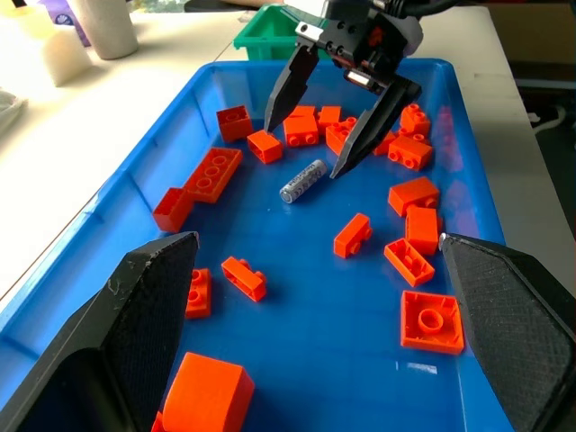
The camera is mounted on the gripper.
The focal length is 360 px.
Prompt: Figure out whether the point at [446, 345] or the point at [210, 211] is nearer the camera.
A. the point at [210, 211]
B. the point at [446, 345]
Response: B. the point at [446, 345]

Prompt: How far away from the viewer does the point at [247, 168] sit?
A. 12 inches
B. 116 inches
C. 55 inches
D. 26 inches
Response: A. 12 inches

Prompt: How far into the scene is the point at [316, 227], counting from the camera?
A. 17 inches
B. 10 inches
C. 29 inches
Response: B. 10 inches

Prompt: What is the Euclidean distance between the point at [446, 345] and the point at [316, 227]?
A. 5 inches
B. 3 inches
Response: A. 5 inches

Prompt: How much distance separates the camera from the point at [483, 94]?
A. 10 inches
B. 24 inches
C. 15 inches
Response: C. 15 inches

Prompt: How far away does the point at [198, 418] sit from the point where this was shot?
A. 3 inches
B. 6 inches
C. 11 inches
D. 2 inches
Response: B. 6 inches

